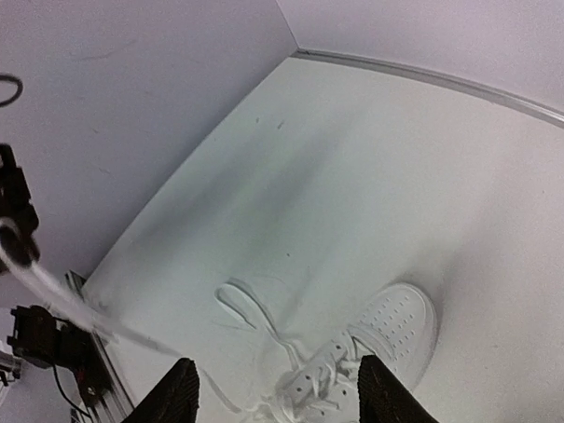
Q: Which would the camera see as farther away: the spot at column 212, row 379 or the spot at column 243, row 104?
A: The spot at column 243, row 104 is the farther one.
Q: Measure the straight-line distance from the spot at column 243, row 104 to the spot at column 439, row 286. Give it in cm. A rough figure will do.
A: Around 53cm.
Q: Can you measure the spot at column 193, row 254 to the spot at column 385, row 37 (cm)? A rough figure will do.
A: It comes to 53cm.
